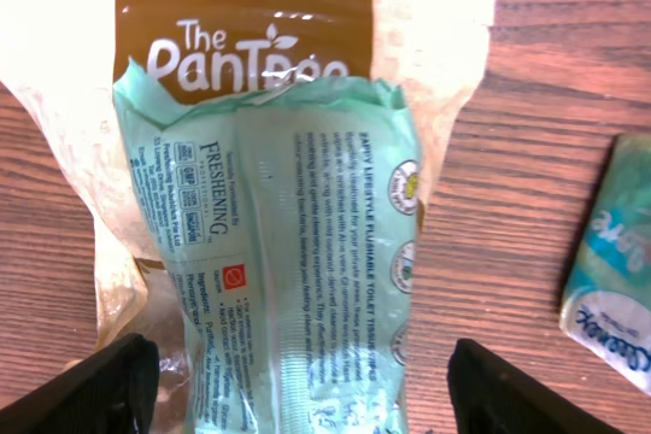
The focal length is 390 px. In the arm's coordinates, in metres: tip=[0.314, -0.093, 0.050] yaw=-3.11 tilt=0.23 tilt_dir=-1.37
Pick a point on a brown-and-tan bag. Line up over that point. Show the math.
Brown-and-tan bag: at (250, 48)
Spot straight below the gripper: (295, 356)
Offset right in the picture ~ -0.013 m
Offset up in the picture ~ 0.073 m
Picture right, in the arm's axes = (cos(yaw), sin(yaw)) = (cos(-3.11), sin(-3.11)) = (-1.000, -0.032)
Picture up, in the arm's axes = (-sin(yaw), cos(yaw)) = (0.032, -1.000)
Move = offset right * picture right + offset up * picture up = -0.013 * (-1.000, -0.032) + 0.073 * (0.032, -1.000) = (0.015, -0.073) m
Goal = tip + move = (0.314, -0.093) + (0.015, -0.073) = (0.329, -0.166) m
Distance to move = sqrt(0.015**2 + (-0.073)**2) = 0.075 m
Lined up to begin with (within 0.02 m)? 0.075 >= 0.02, so no
